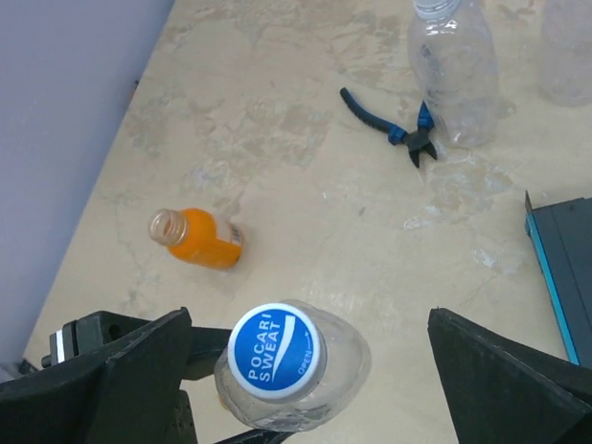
If an editor dragged the two together until they overlapped, respecting occlusion by depth, which of the blue-white cap at (276, 357) or the orange bottle at (202, 240) would get covered?
=> the orange bottle
If the orange bottle at (202, 240) must end up exactly halfway across the photo, which way does it travel, right or left?
=> right
When carrying the blue-white cap at (276, 357) past obstacles, does the arm need more clearance than with the orange bottle at (202, 240)?
=> no
If the two objects were slid sideways until they lined up along the camera's line of sight, which would be blocked from view, the blue-white cap at (276, 357) or the orange bottle at (202, 240)?
=> the orange bottle
